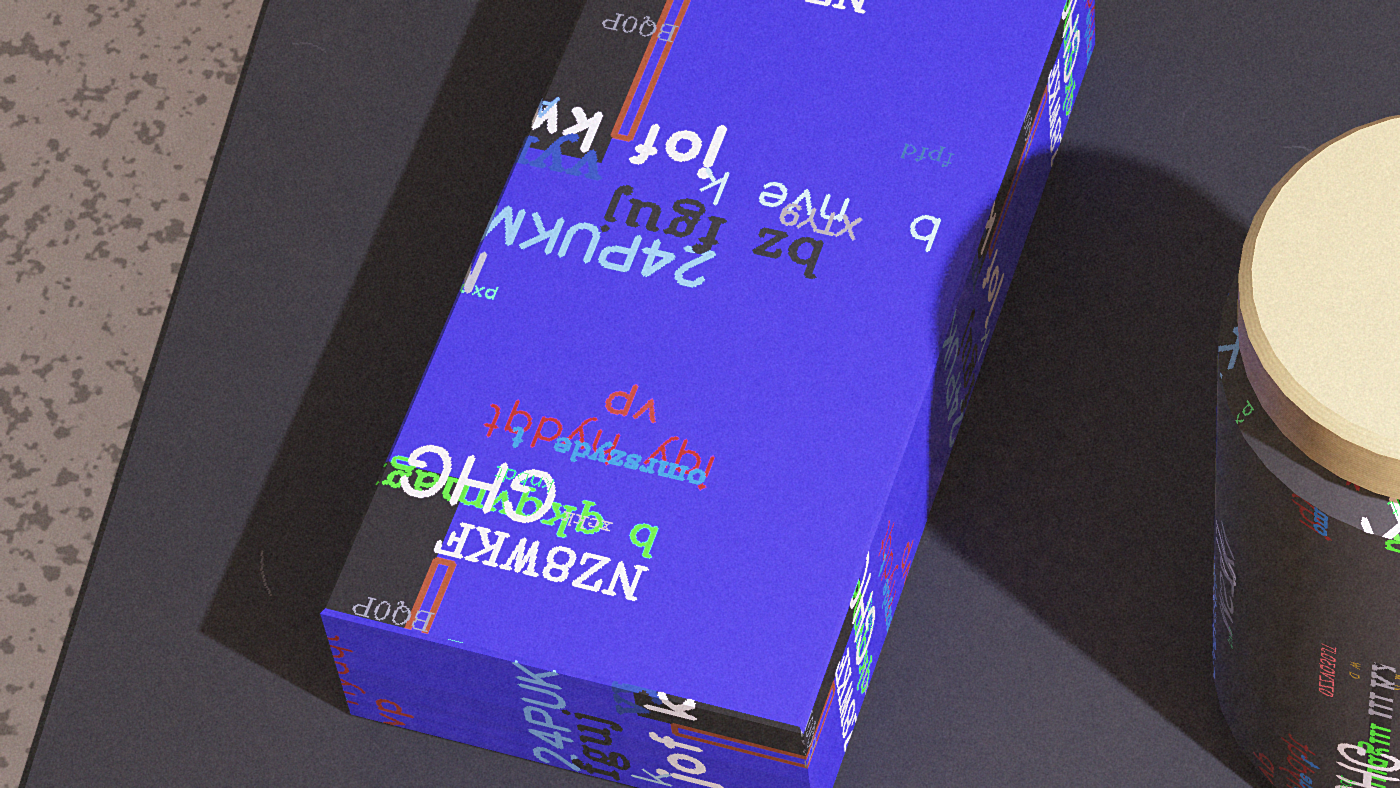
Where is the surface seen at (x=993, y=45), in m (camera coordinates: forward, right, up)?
(0.827, 0.054, 0.064)

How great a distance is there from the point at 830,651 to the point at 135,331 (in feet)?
3.42

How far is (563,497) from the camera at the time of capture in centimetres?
78.1

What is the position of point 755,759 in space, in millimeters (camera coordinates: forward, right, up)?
(765, 9, -62)

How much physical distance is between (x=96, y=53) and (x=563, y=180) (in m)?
1.06

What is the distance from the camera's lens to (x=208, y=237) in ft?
2.84

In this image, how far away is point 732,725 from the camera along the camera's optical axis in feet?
2.48

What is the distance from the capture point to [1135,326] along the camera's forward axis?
2.738 feet

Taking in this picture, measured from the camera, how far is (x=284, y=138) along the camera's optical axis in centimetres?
87.6

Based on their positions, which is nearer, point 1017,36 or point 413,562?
point 413,562

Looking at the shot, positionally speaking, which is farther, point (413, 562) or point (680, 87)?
point (680, 87)

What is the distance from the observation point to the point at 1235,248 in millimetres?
842

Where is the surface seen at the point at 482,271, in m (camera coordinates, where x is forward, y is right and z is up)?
(0.809, -0.039, 0.022)

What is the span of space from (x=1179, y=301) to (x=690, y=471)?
0.365 feet

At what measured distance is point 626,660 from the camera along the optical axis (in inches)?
29.97

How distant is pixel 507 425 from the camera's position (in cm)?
79.0

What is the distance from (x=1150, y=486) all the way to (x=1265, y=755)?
6.7cm

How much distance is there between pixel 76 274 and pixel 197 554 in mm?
981

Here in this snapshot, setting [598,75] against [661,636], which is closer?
[661,636]

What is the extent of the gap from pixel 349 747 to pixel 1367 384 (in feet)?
0.70

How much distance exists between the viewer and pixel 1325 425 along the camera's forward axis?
26.62 inches
